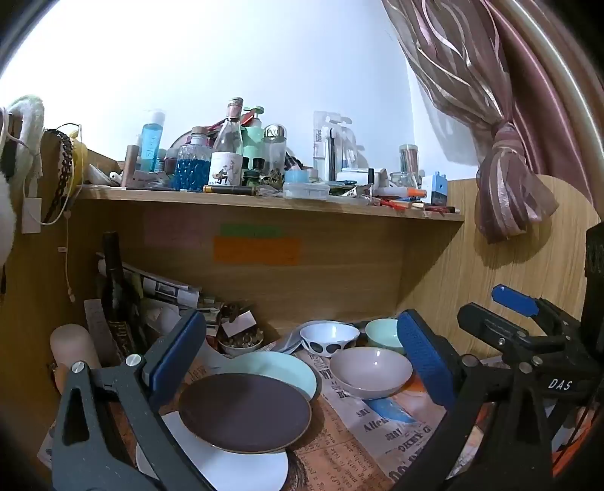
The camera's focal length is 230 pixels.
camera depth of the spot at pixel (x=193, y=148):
31.1cm.
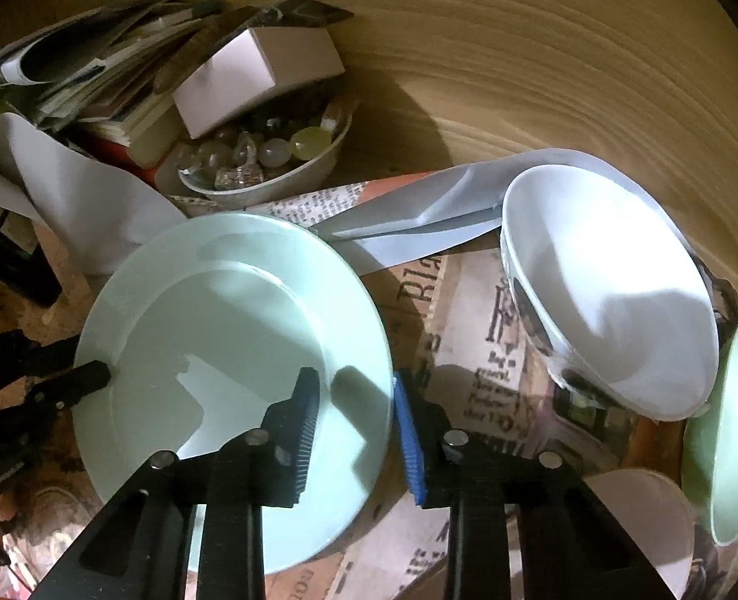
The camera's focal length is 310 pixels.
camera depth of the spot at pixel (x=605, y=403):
8.7cm.
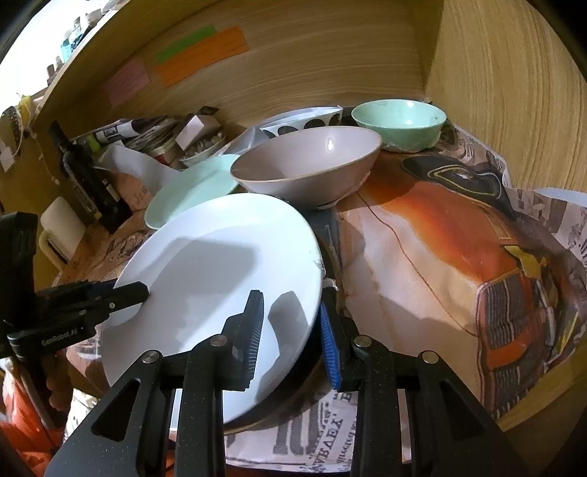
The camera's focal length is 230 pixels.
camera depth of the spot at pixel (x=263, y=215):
17.7cm.
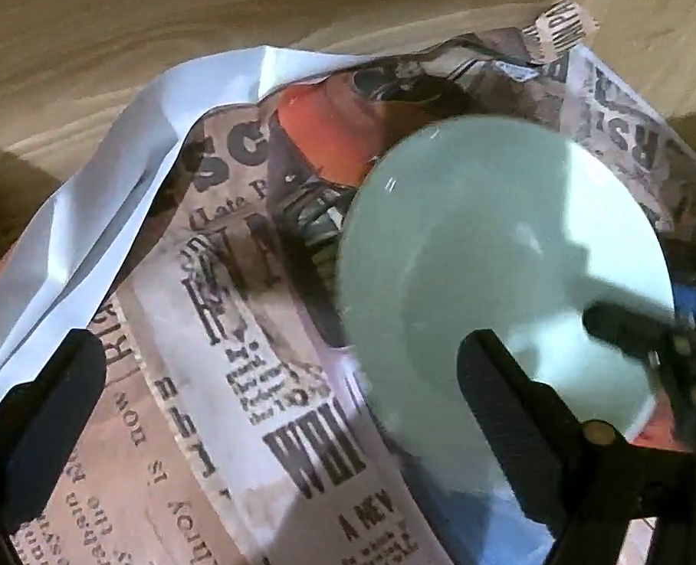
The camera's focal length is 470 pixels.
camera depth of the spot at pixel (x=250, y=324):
18.7cm.
